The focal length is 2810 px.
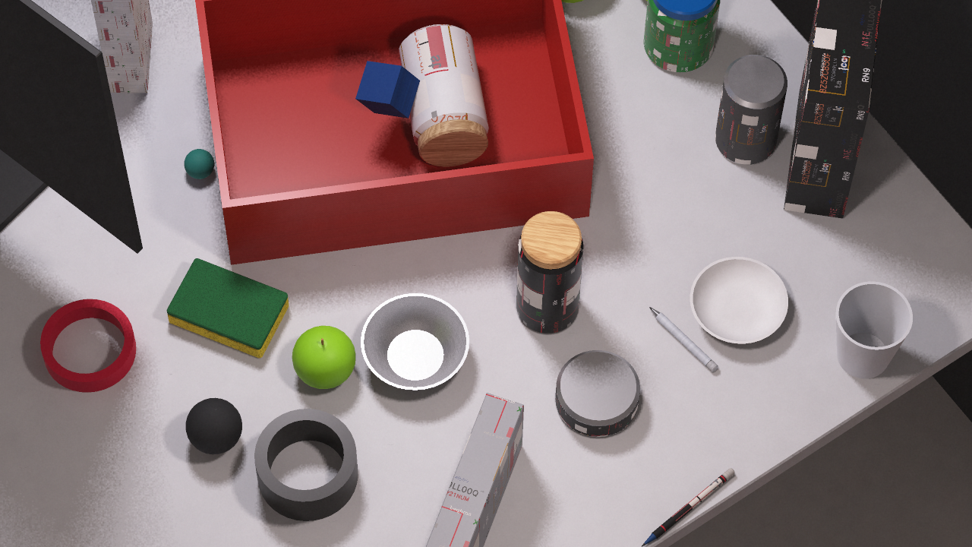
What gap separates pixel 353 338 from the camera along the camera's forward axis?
2891 millimetres

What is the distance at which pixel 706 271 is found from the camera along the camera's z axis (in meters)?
2.91

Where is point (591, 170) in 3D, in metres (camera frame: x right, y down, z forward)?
(0.108, -0.106, 2.877)

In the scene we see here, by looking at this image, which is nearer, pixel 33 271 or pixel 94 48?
pixel 94 48

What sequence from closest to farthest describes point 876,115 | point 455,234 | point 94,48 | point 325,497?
point 94,48 < point 325,497 < point 455,234 < point 876,115

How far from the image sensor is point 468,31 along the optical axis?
3.07 metres

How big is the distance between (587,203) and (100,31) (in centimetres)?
53.8

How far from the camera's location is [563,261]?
2764 millimetres

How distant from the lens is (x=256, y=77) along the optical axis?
3.04 metres

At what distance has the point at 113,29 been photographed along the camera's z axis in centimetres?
292.0

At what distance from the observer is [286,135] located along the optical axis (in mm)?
3003

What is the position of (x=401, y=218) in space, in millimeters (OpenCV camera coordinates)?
(-88, -57, 2902)

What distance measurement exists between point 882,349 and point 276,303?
2.029 ft

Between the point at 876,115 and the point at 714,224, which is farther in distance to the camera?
the point at 876,115

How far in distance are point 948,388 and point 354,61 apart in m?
0.98

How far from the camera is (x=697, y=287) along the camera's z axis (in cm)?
290.1

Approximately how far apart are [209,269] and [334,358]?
17.9 cm
